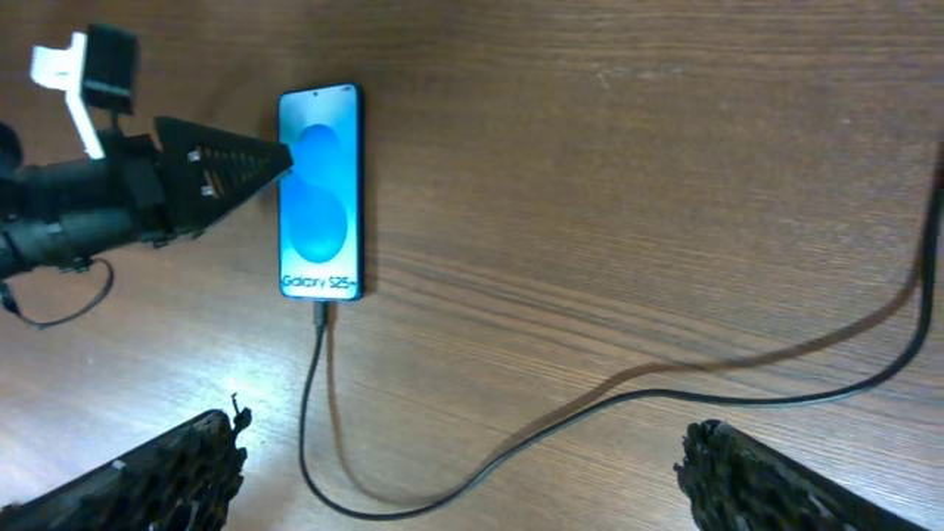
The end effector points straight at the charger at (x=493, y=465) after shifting 16 mm right and 185 mm down.
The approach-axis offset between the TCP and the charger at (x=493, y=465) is 165 mm.
